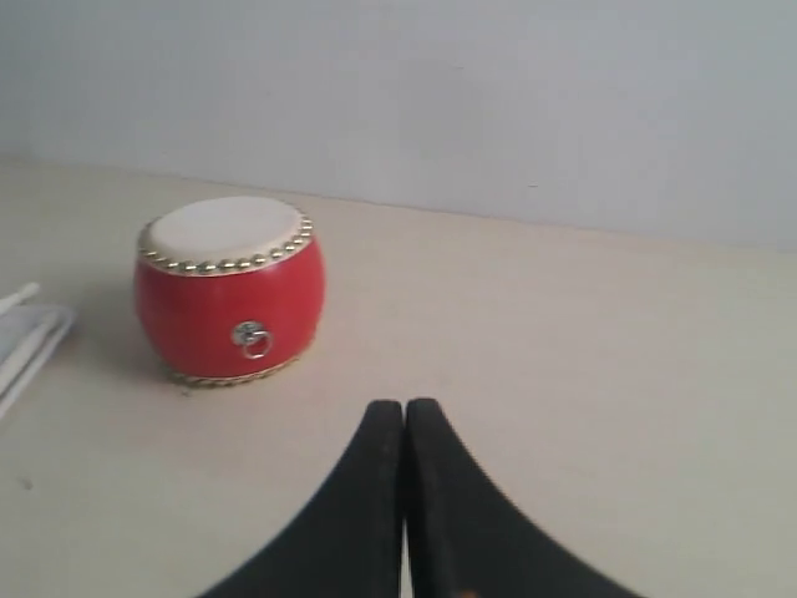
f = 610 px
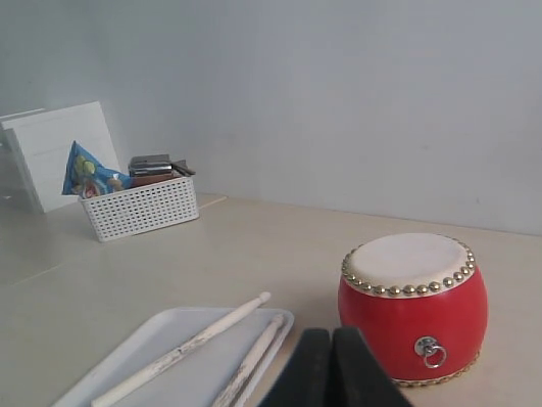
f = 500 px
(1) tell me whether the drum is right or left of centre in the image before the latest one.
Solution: left
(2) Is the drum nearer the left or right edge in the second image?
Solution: right
